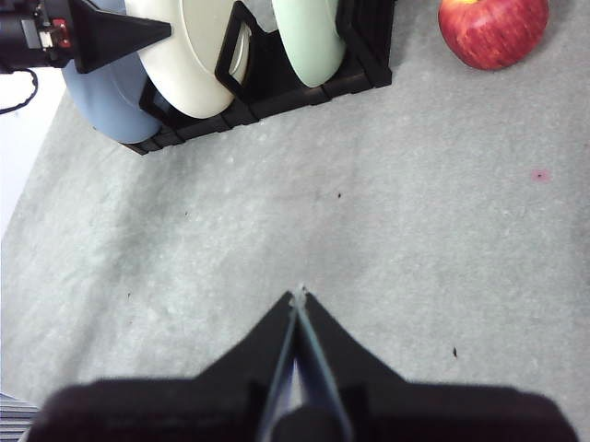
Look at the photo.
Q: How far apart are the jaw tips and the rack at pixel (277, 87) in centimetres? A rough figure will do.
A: about 38 centimetres
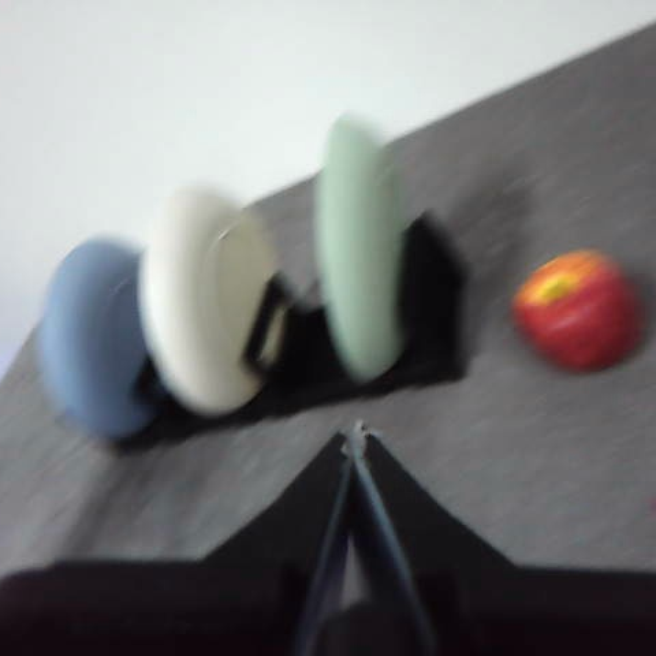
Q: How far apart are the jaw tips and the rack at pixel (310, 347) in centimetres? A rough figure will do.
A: about 45 centimetres
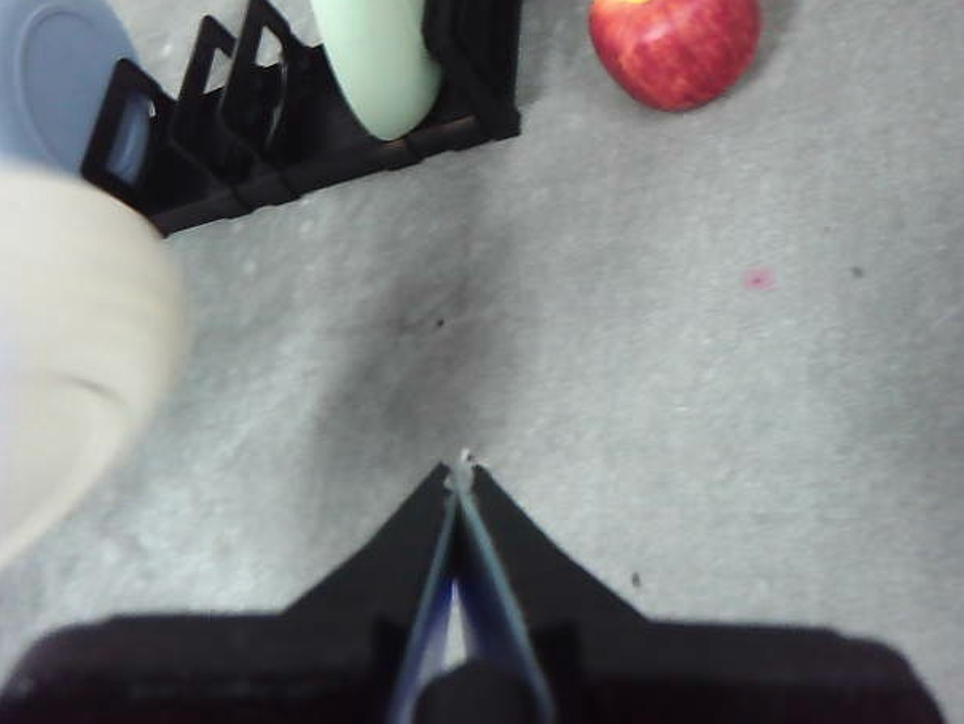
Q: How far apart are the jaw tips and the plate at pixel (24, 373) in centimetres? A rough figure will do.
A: about 15 centimetres
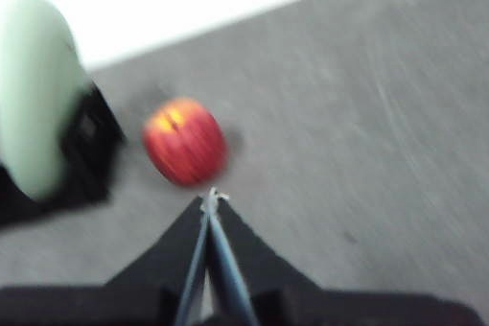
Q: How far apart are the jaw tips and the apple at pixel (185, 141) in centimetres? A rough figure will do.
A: about 24 centimetres
